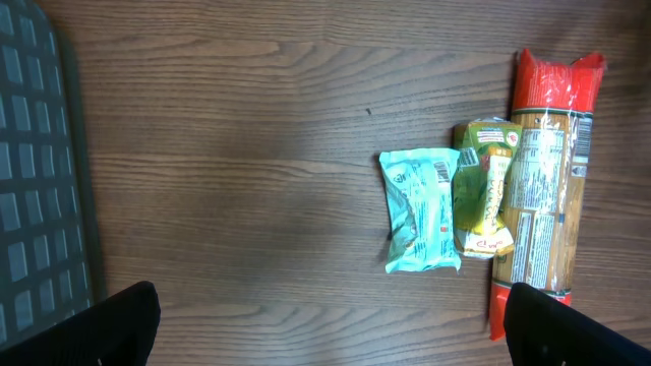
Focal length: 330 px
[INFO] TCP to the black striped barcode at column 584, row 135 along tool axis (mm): 243
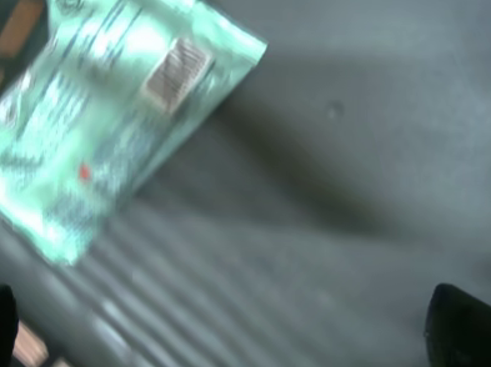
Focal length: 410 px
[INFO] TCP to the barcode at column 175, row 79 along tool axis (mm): 81
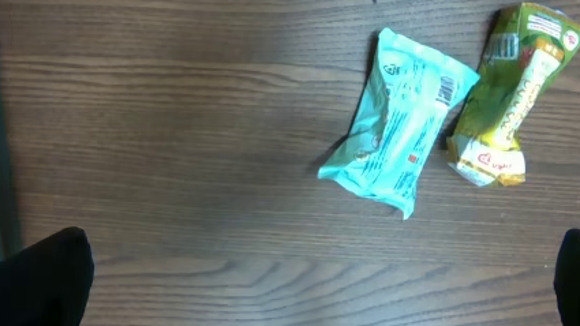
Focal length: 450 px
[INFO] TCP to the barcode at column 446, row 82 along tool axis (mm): 231
